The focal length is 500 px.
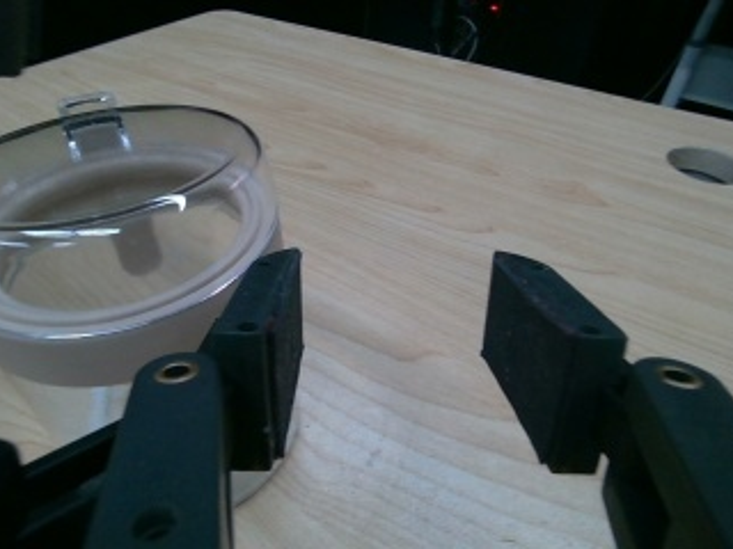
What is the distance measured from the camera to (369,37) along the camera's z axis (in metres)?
1.431

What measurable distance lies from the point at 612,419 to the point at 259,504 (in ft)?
0.420

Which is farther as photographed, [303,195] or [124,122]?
[303,195]

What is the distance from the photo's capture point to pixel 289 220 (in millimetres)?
281

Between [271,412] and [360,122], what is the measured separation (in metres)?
0.330

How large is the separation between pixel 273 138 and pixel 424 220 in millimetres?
140

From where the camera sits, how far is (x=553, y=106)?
0.398 metres

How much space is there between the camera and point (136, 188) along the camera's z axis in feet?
0.482

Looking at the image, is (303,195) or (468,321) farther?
(303,195)

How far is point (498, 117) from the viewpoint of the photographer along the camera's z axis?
1.258ft

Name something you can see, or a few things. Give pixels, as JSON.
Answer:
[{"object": "mug", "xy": [99, 229]}]

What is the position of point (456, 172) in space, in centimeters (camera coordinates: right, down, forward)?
(5.8, -6.6, 32.2)

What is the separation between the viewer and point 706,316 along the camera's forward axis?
23.1cm

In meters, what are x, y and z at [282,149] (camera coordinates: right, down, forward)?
(-0.058, -0.086, 0.342)

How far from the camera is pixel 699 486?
51 mm

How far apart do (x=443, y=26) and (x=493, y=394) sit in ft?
5.367

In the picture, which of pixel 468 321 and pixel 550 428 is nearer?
pixel 550 428

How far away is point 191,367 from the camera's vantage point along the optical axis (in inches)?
2.73
